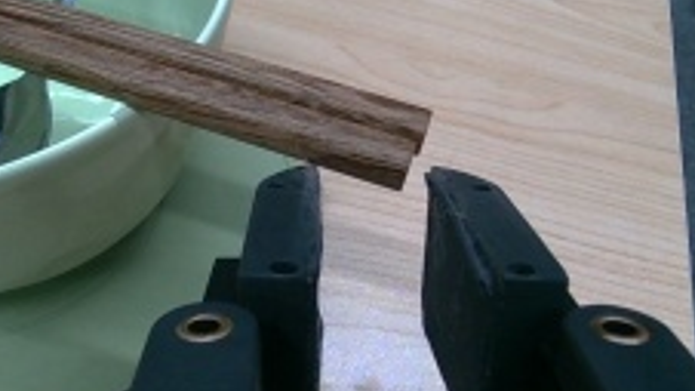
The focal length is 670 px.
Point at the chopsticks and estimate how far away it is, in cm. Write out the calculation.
Pixel: (50, 41)
Edges: (31, 71), (51, 3)
Size in the image = √((51 − 31)² + (71 − 3)²) = 71 px
Physical size ≈ 1.1 cm
Distance = focal length × physical size ÷ size in the image = 670 × 1.1 ÷ 71 = 10.4 cm
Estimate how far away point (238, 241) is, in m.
0.17
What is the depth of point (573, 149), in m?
0.21
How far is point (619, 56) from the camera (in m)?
0.24
